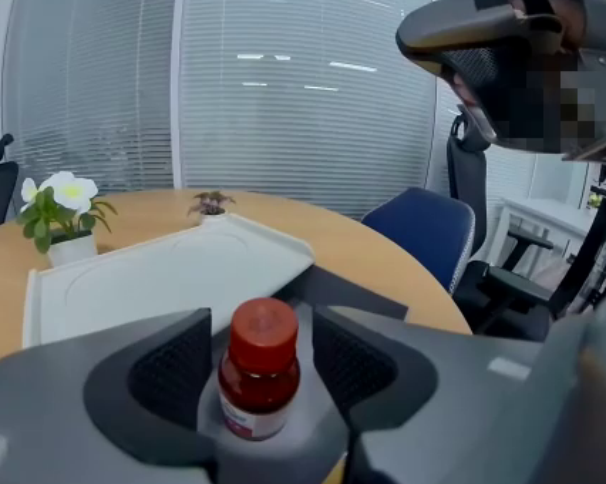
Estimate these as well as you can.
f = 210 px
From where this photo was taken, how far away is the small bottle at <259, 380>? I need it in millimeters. 84 millimeters.
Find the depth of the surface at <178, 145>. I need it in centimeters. 65.4 centimeters.
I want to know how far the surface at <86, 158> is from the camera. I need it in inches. 22.8 inches.
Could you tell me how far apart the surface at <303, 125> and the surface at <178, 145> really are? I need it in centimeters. 48.7 centimeters.
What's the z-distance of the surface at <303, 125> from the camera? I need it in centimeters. 74.6 centimeters.
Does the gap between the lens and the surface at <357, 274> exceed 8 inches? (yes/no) Yes.
